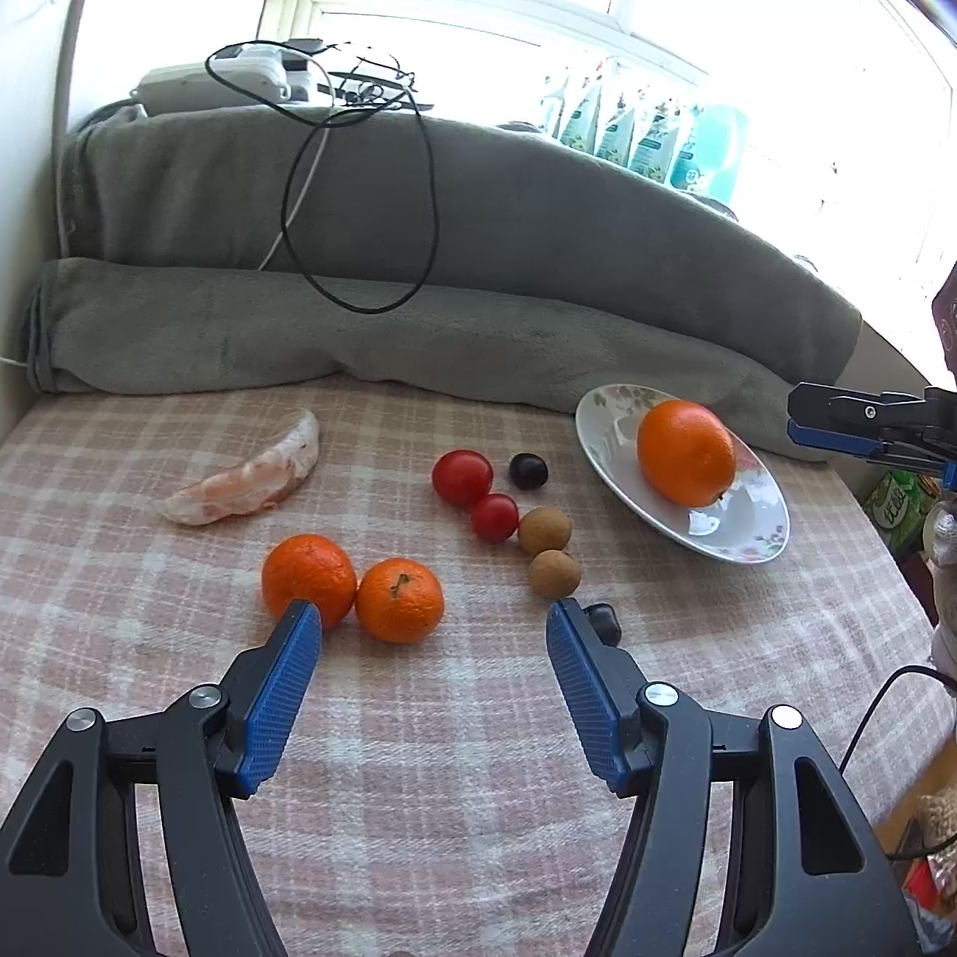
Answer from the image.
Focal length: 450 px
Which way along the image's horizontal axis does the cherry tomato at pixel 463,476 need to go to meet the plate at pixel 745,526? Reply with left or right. right
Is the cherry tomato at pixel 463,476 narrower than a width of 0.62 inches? No
